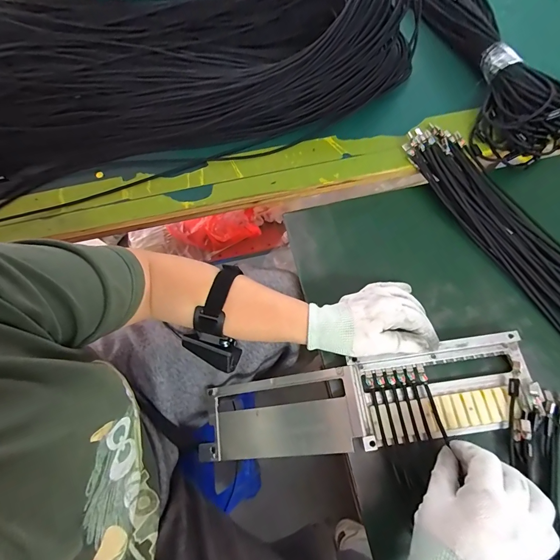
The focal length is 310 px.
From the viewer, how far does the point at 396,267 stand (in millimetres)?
409

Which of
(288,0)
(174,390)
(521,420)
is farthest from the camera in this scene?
(288,0)

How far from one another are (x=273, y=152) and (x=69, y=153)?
29.9 centimetres

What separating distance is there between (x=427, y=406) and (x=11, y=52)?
2.494 feet

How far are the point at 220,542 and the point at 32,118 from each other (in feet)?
2.08

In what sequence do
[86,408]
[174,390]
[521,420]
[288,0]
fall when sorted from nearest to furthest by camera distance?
[86,408] → [521,420] → [174,390] → [288,0]

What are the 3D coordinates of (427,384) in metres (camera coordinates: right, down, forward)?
(0.169, 0.120, 0.355)

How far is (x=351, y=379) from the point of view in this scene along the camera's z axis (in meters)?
0.35

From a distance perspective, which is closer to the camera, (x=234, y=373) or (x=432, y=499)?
(x=432, y=499)

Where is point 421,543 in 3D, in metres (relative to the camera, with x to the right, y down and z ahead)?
(0.116, 0.216, 0.254)

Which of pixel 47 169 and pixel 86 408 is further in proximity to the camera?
pixel 47 169

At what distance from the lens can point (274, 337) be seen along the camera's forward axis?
0.36 meters

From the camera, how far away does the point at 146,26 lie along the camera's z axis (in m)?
0.50

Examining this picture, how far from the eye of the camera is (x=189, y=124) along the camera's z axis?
1.504 feet

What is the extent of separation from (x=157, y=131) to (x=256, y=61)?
7.27 inches

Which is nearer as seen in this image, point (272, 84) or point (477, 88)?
point (272, 84)

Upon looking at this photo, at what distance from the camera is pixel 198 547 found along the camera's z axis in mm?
376

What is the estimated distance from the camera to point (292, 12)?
48.1 centimetres

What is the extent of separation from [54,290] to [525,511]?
0.41 metres

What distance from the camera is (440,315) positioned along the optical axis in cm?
38.8

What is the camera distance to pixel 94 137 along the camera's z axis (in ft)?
1.50

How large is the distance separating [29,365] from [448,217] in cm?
47.5

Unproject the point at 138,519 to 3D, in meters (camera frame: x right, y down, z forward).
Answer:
(-0.140, 0.236, 0.305)
